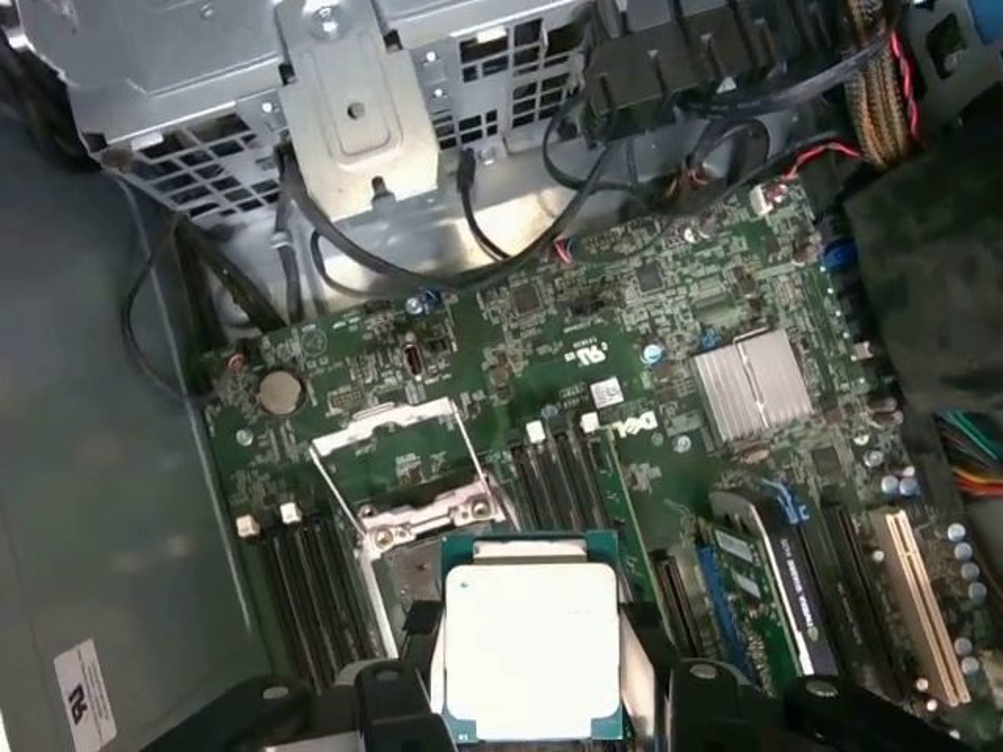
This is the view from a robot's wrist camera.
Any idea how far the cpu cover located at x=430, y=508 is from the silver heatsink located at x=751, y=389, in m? approximately 0.154 m
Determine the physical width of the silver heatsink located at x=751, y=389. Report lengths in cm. approximately 4.4 cm
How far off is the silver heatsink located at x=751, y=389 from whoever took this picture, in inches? approximately 10.9 in
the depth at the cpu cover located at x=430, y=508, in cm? approximately 28.0 cm
